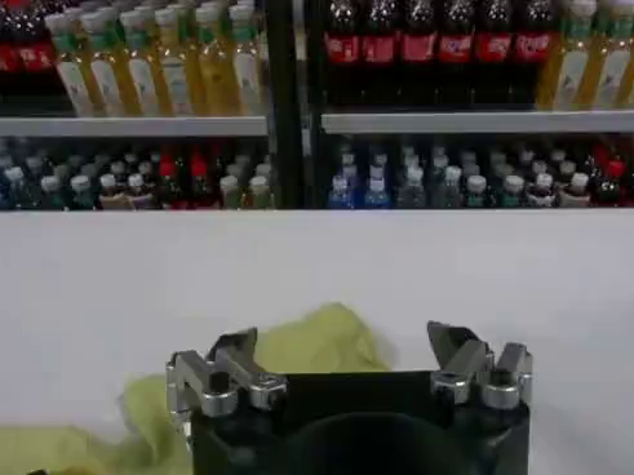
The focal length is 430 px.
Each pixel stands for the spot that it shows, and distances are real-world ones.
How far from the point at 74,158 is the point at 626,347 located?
4.033 ft

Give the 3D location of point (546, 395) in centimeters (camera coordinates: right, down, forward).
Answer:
(13.1, 9.0, 23.4)

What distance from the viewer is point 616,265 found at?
1.078ft

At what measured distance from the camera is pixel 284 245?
0.373 meters

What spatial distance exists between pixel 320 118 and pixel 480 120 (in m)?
0.319

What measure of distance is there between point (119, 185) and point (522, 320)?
3.209 ft

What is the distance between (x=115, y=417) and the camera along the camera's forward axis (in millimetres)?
240

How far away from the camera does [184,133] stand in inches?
36.30

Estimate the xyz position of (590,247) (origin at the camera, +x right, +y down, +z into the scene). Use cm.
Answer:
(23.2, 0.8, 35.0)

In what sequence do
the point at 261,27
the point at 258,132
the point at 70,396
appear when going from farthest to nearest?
1. the point at 258,132
2. the point at 261,27
3. the point at 70,396

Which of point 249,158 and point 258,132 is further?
point 249,158

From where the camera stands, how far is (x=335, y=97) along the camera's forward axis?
0.874 m

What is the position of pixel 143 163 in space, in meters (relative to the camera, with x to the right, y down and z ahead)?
(-0.425, -0.182, 1.072)

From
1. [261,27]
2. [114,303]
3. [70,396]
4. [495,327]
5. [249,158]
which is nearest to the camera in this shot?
[70,396]

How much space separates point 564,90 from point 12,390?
947mm

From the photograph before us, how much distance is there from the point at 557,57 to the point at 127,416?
0.902m

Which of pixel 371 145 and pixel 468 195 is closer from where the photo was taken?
pixel 468 195

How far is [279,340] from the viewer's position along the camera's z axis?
0.281 meters

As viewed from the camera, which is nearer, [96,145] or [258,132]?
[258,132]

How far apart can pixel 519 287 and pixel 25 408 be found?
0.331 m

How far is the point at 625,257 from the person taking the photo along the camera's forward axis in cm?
33.6

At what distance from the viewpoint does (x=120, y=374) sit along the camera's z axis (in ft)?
0.868

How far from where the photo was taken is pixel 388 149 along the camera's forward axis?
3.556ft
